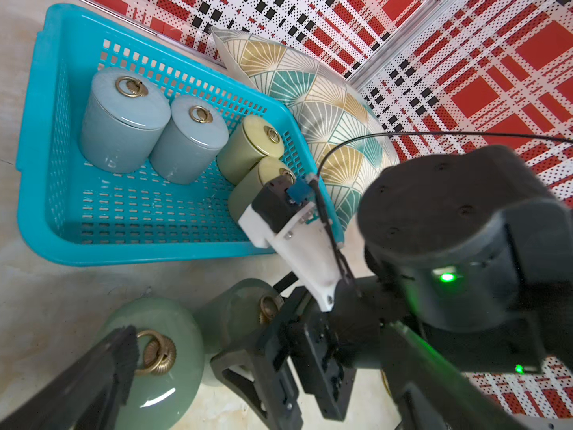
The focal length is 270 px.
[request] How should the TCP move, along its own three axes, to reach the turquoise basket at (39, 129)?
1: right by 0.156 meters / down by 0.039 meters / forward by 0.126 meters 2: right by 0.156 meters / up by 0.039 meters / forward by 0.126 meters 3: left by 0.156 meters / up by 0.039 meters / forward by 0.126 meters 4: left by 0.156 meters / down by 0.039 meters / forward by 0.126 meters
[reply] 3
